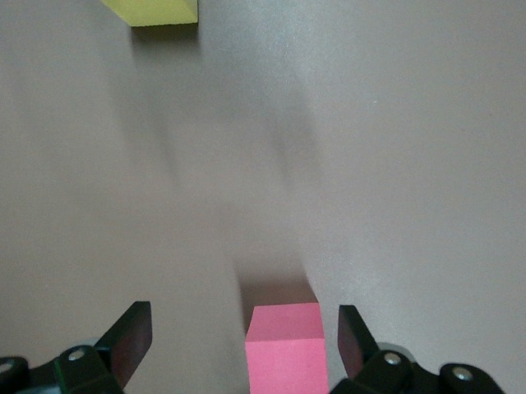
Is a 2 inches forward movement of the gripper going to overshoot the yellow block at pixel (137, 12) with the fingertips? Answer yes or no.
no
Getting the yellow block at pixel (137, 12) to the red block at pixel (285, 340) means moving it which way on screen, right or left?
right
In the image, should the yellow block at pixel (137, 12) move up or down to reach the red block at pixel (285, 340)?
down
